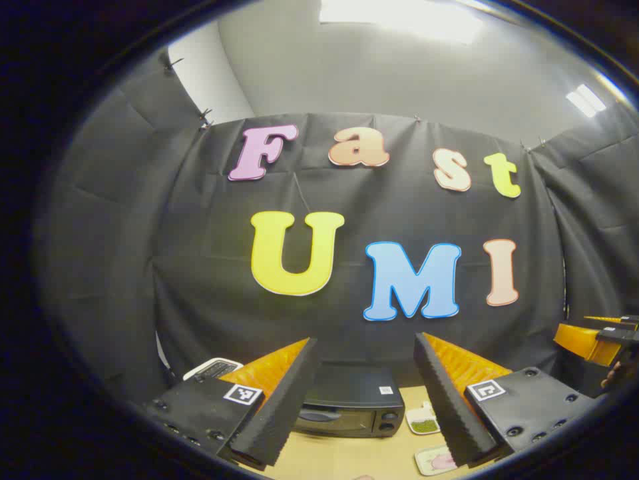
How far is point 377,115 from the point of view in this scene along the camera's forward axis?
902 millimetres

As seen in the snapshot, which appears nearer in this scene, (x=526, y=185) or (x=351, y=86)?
(x=526, y=185)

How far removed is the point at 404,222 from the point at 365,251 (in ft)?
0.648

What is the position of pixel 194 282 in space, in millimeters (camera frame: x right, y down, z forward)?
(-538, 193, 775)

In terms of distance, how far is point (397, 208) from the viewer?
76.7 centimetres

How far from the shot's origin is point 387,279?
2.327 ft

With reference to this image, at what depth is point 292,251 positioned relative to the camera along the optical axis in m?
0.782

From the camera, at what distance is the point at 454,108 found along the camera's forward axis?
158.0 centimetres

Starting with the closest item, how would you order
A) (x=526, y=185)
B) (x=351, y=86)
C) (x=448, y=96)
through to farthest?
1. (x=526, y=185)
2. (x=448, y=96)
3. (x=351, y=86)

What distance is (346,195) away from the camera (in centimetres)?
80.9

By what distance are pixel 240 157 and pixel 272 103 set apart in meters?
2.155

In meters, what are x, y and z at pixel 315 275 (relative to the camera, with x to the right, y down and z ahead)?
(-0.017, 0.140, 0.732)

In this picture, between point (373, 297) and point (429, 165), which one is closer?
point (373, 297)

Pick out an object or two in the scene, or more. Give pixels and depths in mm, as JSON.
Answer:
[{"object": "oven", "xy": [351, 403], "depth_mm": 355}]

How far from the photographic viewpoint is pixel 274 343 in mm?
705

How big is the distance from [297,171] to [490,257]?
0.913 m

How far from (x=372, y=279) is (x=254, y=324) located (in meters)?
0.484

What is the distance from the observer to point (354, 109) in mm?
2136
